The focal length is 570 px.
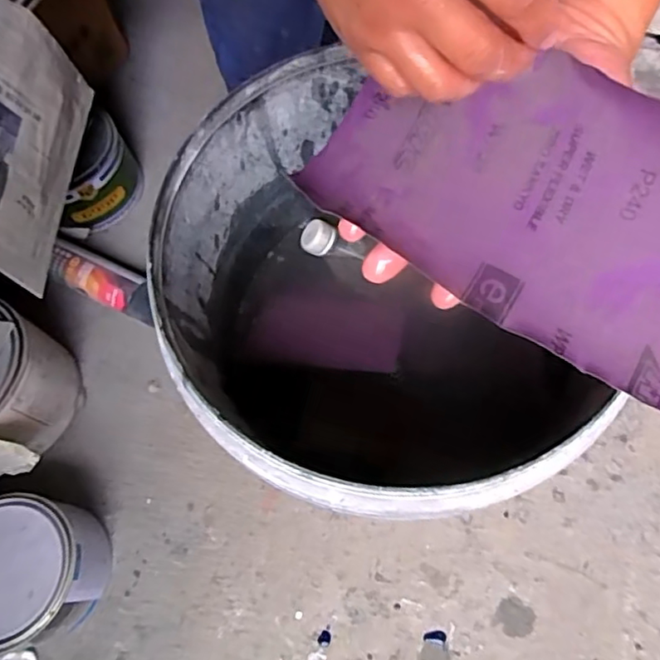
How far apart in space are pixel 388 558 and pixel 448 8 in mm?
544

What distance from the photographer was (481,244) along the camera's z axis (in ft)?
0.950

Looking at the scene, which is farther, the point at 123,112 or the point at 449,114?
the point at 123,112

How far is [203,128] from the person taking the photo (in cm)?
37.6

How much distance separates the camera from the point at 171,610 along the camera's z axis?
61.7cm

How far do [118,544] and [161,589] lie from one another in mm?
68

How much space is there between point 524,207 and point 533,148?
1.19 inches

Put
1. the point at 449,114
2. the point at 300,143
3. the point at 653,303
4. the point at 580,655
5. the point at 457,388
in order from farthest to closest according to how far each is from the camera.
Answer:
the point at 580,655 > the point at 457,388 > the point at 300,143 > the point at 449,114 > the point at 653,303

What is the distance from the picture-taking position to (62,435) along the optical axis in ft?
2.250

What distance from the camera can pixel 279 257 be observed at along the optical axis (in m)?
0.542

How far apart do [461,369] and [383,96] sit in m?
0.271

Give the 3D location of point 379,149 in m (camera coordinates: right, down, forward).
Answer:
(0.028, -0.101, 0.315)

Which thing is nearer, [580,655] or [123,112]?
[580,655]

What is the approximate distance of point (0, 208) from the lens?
1.698 ft

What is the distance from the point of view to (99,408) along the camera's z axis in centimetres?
70.3

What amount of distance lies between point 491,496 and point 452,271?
122mm

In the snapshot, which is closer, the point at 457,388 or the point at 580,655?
the point at 457,388

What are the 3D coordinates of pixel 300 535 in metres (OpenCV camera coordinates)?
(-0.031, 0.221, 0.634)

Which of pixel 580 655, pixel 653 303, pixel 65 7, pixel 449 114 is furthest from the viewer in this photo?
pixel 65 7

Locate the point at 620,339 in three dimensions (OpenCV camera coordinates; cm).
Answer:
(13.6, 0.4, 26.3)

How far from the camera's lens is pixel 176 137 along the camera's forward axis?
86.3cm

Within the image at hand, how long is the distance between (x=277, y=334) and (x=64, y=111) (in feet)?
1.117

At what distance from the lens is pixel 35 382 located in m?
0.613
